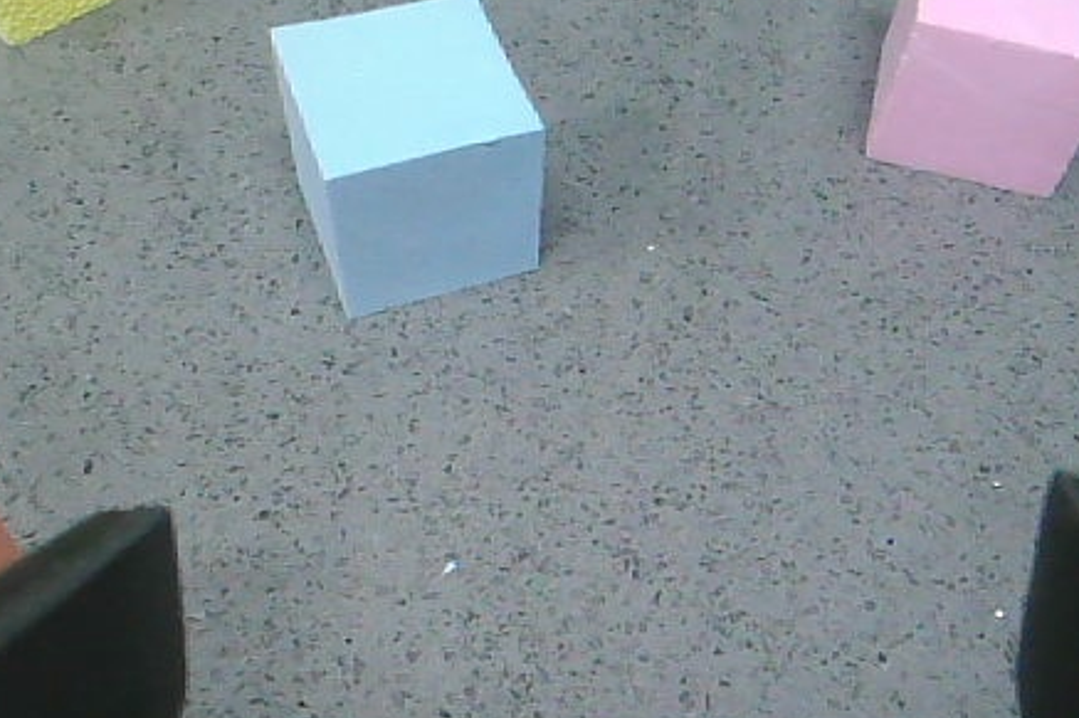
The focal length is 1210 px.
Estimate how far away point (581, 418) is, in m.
0.339
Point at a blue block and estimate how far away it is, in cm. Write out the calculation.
Pixel: (416, 127)
Edge pixels: (391, 7), (448, 290)
Span in pixels = sqrt((448 - 391)**2 + (290 - 7)**2) = 289 px
True span ~ 8.2 cm
Distance = focal length * true span / span in pixels = 1210 * 8.2 / 289 = 34.3 cm
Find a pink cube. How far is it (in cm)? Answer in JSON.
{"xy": [1003, 57], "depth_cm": 36.5}
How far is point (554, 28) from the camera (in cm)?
43.8
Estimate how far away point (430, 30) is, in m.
0.342
